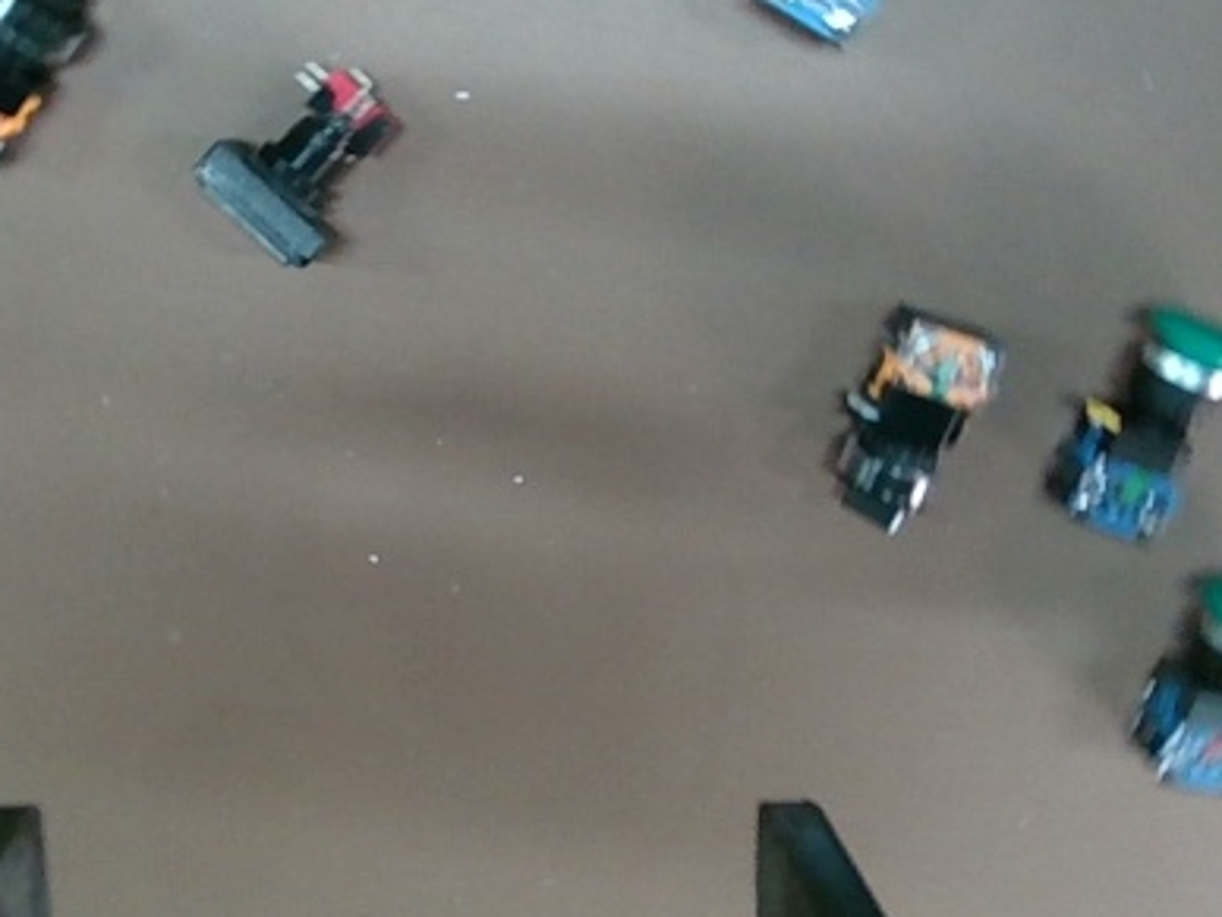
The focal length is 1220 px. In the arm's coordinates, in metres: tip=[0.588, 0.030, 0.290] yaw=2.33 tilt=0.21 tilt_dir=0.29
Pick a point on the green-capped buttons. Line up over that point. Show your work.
Green-capped buttons: at (1138, 445)
Spot straight below the gripper: (518, 316)
Error right in the picture ≈ 0.216 m
Error up in the picture ≈ -0.038 m
Picture right, in the arm's axes = (cos(yaw), sin(yaw)) = (cos(2.33), sin(2.33)) = (-0.688, 0.725)
Picture up, in the arm's axes = (-sin(yaw), cos(yaw)) = (-0.725, -0.688)
Move = error right · picture right + error up · picture up = 0.216 · (-0.688, 0.725) + (-0.038) · (-0.725, -0.688) = (-0.121, 0.183) m
New position = tip + move = (0.588, 0.030) + (-0.121, 0.183) = (0.467, 0.213) m
Length of the move = √((-0.121)² + 0.183²) = 0.219 m
Lined up before the move (within 0.02 m)? 0.219 ≥ 0.02, so no
